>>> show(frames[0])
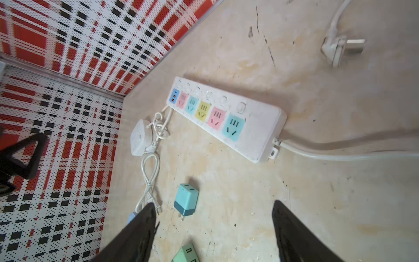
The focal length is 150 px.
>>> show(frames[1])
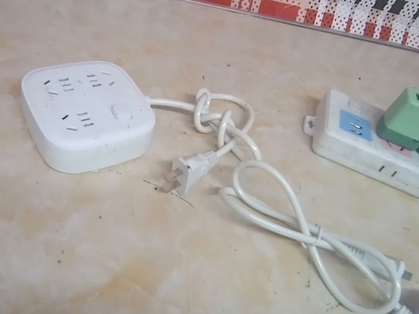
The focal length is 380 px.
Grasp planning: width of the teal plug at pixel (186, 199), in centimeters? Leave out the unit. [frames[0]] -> 4.4
